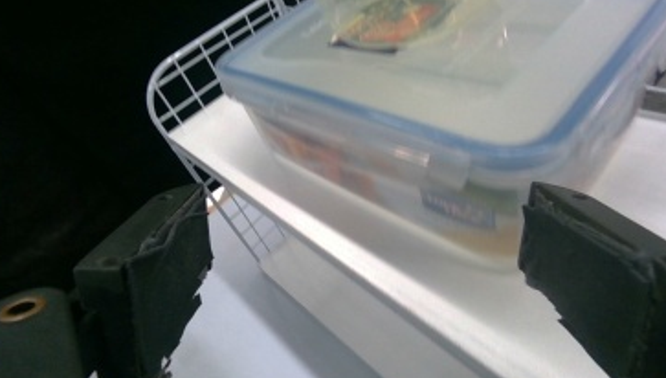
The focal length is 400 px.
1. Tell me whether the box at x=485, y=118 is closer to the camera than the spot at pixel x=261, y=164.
yes
